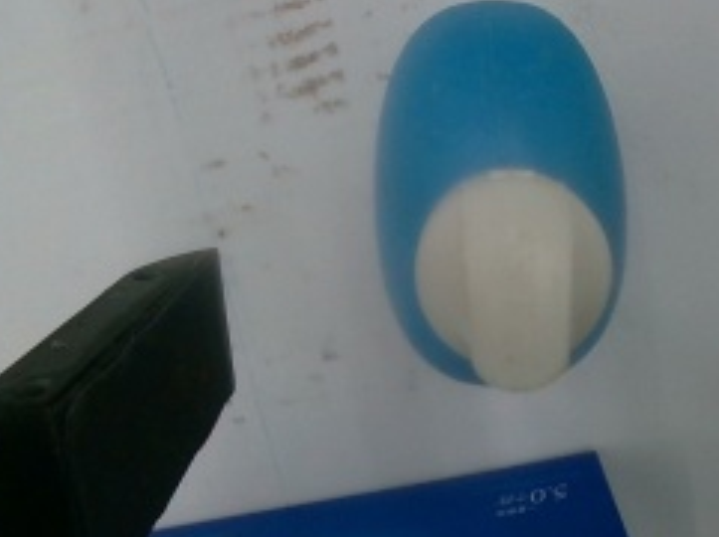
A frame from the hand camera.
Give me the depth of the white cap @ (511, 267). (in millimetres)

98 mm

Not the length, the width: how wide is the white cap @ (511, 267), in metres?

0.031 m

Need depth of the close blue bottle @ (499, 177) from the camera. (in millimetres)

108 mm

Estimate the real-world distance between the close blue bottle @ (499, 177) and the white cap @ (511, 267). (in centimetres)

1.8 cm

